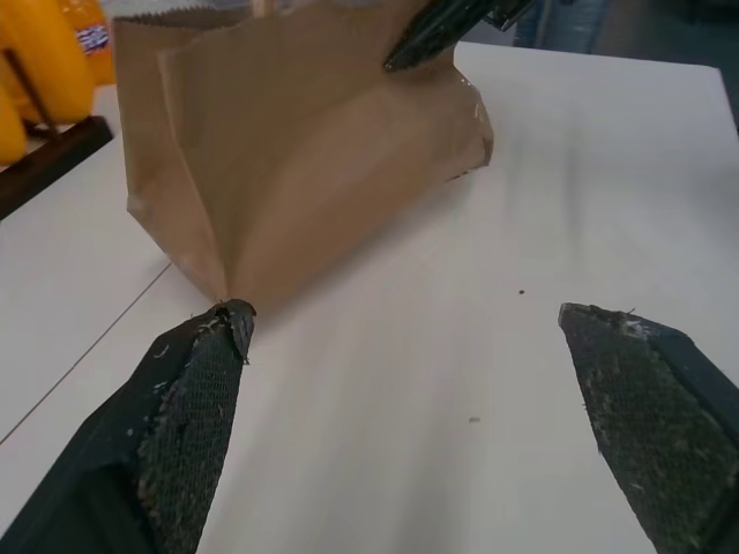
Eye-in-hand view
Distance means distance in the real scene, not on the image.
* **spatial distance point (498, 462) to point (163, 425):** 19.0 centimetres
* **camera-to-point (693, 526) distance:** 6.4 centimetres
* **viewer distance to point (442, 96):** 30.1 centimetres
